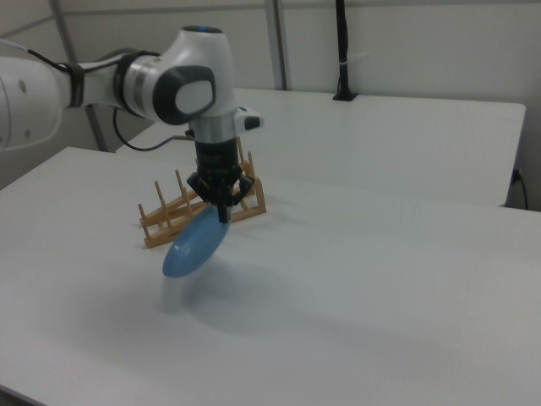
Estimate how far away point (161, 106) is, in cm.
75.1
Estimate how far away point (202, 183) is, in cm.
97.1
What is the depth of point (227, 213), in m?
0.98
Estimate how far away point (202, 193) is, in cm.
96.1
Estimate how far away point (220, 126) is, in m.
0.85
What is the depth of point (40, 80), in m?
0.60
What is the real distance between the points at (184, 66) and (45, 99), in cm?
22.6
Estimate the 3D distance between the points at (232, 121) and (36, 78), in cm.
33.8
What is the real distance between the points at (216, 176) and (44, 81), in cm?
38.1
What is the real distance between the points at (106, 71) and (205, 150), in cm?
20.2
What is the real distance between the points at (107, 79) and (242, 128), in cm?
23.1
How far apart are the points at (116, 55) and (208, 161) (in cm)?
22.6
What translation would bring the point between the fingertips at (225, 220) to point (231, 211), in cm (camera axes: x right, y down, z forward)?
1.3, -1.8, -1.4
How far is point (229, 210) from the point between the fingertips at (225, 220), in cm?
3.3
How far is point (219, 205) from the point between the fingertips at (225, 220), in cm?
4.3
